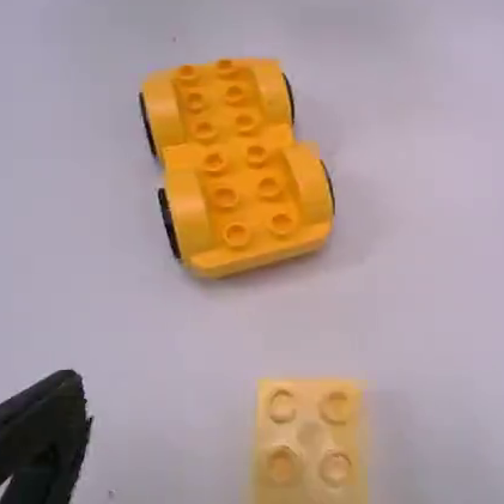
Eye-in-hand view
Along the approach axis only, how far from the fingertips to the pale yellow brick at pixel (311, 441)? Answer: 2.5 cm
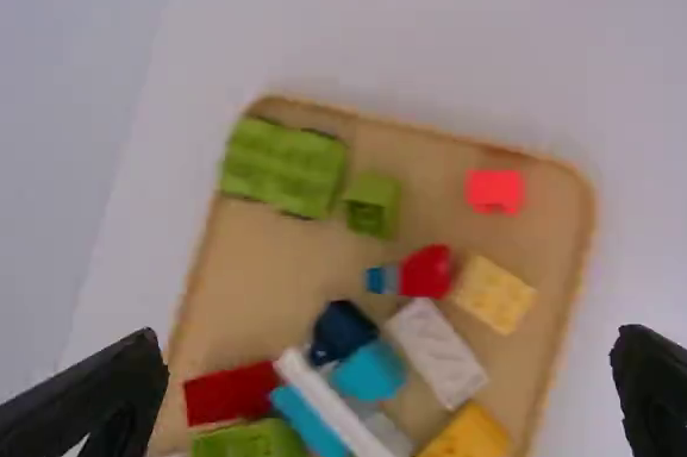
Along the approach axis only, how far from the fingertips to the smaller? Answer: 19.7 cm
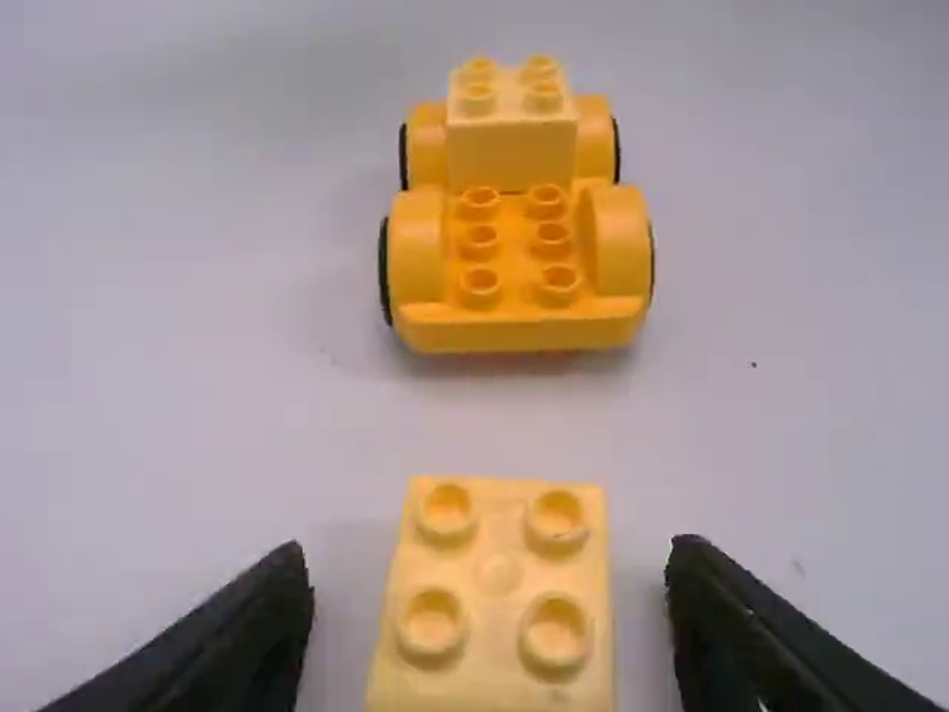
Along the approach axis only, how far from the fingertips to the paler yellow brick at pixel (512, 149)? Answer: 7.7 cm
